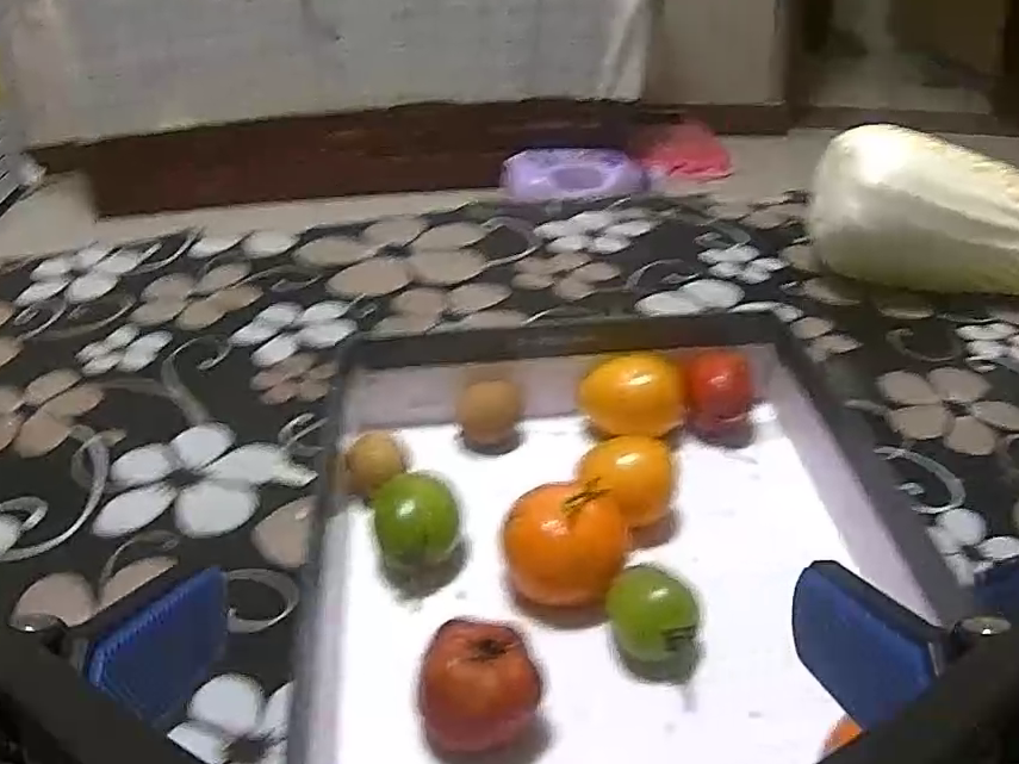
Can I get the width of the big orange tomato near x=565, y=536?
0.038 meters
